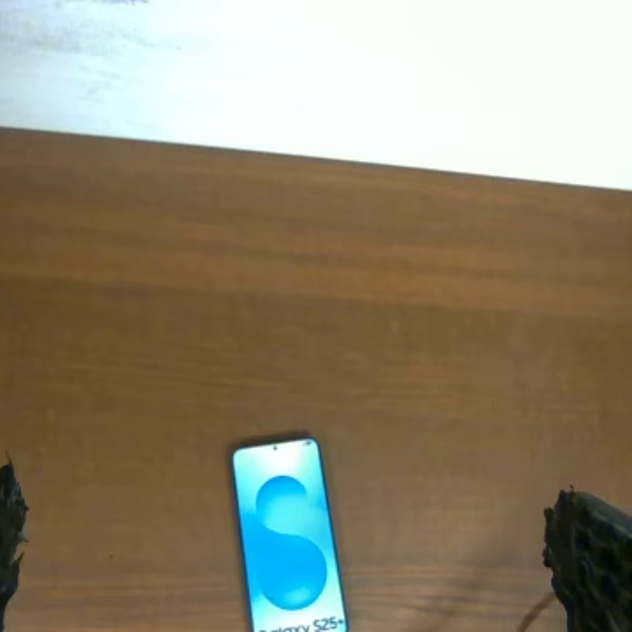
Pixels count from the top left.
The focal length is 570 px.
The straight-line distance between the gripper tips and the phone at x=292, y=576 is 40 centimeters.
